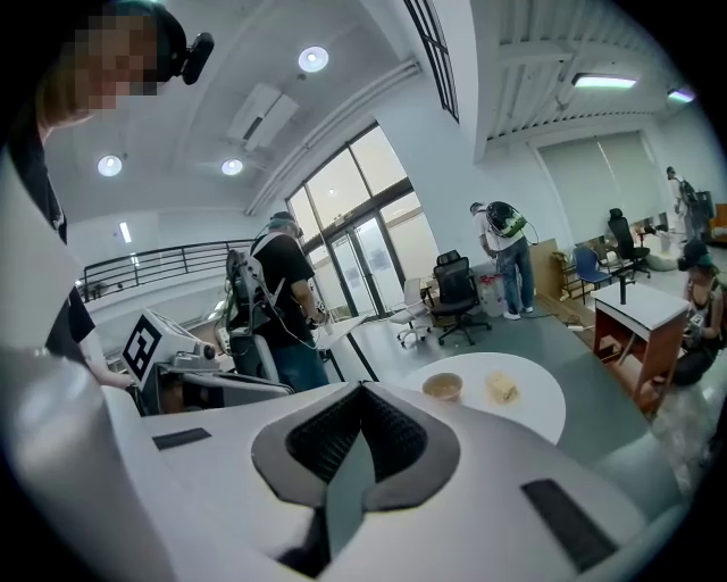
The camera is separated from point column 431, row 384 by 18.0 inches.
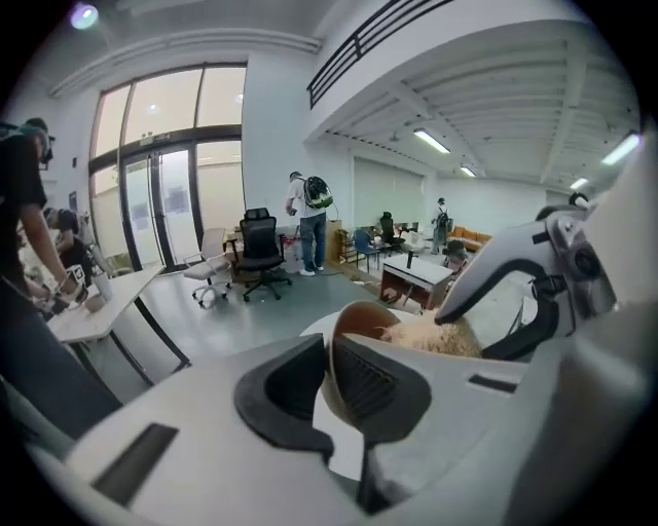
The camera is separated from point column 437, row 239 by 158.2 inches.
